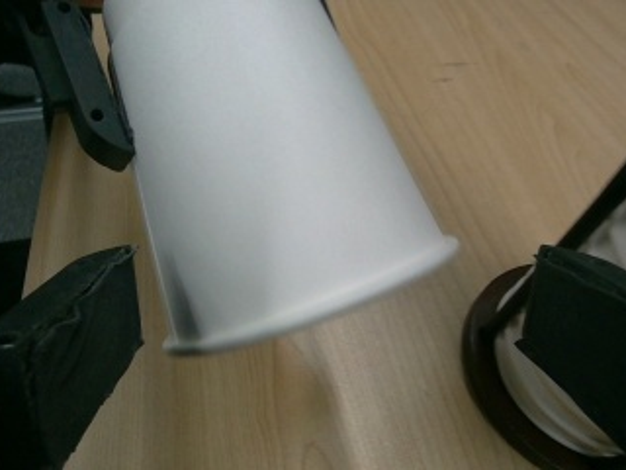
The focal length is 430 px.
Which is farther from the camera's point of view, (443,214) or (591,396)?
(443,214)

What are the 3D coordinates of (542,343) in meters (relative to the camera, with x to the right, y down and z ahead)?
(0.046, 0.022, 0.087)

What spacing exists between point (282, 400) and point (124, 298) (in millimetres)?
134

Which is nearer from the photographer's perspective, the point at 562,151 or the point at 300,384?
the point at 300,384

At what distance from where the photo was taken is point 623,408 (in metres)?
0.075

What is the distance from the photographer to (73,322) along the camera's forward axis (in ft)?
0.194

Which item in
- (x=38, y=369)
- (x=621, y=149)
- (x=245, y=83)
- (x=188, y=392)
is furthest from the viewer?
(x=621, y=149)

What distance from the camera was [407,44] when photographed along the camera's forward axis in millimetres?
376

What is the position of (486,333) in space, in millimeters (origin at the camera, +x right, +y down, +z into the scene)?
(81, 46, 203)

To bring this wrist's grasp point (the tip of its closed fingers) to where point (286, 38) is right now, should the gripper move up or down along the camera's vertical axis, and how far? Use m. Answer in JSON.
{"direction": "up", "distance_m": 0.056}

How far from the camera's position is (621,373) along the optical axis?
75mm

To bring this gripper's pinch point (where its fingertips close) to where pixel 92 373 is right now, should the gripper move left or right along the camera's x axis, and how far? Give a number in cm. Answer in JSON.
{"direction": "left", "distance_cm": 3.9}

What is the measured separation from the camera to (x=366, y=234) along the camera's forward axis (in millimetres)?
96

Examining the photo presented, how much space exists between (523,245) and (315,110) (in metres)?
0.199

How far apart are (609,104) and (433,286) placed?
0.237 m

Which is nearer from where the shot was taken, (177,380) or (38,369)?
(38,369)

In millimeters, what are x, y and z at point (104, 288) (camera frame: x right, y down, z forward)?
(-35, 9, 69)

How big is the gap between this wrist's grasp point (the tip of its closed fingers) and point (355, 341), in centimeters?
11.1

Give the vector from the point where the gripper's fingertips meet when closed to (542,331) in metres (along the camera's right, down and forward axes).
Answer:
(0.042, 0.013, -0.027)

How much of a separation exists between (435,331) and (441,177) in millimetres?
110

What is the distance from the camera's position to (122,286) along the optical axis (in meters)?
0.076

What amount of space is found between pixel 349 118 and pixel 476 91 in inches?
10.90

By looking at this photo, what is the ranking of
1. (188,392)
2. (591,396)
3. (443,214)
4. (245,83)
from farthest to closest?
(443,214) → (188,392) → (245,83) → (591,396)

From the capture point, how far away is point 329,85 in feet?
0.353

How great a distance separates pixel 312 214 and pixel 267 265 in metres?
0.015

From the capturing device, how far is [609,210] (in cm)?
13.1

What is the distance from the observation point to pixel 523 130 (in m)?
0.317
